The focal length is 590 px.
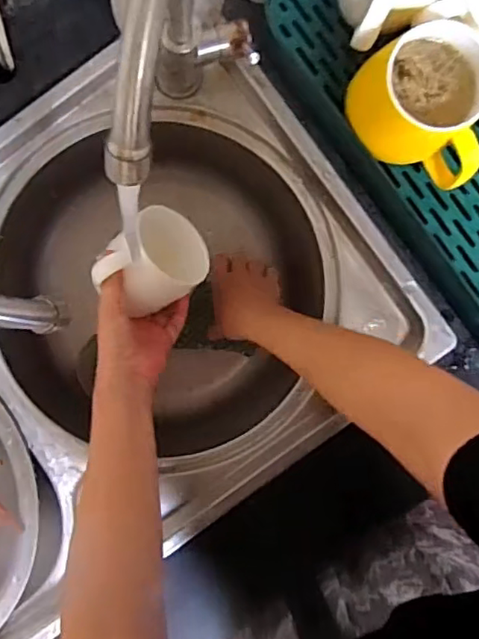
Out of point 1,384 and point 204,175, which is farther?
point 204,175

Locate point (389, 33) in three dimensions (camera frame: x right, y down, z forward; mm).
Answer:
(112, -225, 478)

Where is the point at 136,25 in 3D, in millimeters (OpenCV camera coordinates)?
(-45, -123, 242)

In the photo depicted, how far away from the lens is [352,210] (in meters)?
0.55

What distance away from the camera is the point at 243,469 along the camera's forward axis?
558 millimetres

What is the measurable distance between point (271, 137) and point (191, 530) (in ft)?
1.21

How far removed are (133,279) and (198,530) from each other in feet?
0.77

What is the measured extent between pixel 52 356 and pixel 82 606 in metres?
0.31

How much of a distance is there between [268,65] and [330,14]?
0.07 meters

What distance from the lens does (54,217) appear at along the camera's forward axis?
0.64 m

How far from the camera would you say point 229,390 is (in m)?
0.70

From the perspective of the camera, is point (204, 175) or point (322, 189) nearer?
point (322, 189)

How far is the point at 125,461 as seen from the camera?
46.4 centimetres

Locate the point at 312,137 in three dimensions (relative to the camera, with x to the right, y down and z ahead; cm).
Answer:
(6.0, -16.3, 53.9)

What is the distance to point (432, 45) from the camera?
46.6cm

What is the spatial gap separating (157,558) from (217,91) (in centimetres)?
40.5

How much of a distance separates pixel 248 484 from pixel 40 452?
197 millimetres

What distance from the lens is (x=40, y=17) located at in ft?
1.69

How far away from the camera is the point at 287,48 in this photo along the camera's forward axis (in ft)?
1.70

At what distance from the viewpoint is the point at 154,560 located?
441mm
